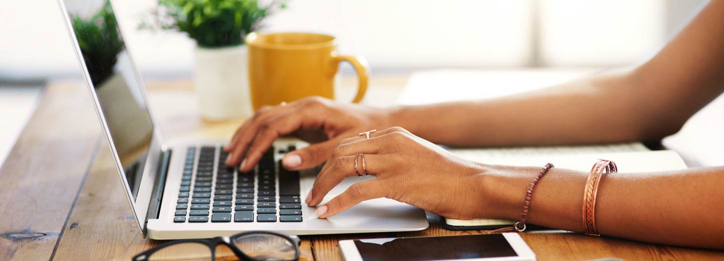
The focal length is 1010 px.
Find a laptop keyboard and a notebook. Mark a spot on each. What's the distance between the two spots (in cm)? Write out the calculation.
Laptop keyboard: pixel (236, 189), depth: about 83.2 cm
Notebook: pixel (565, 160), depth: about 85.5 cm
Offset in the image plane: about 27.7 cm
Depth offset = 85.5 - 83.2 = 2.3 cm
Total distance = sqrt(offset in the image plane^2 + depth offset^2) = sqrt(27.7^2 + 2.3^2) = 27.8 cm
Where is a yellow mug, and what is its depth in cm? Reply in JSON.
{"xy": [297, 67], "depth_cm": 101.0}
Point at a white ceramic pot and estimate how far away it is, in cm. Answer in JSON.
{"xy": [222, 82], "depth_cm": 106.6}
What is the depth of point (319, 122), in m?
0.923
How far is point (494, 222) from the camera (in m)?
0.769
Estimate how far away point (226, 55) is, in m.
1.054
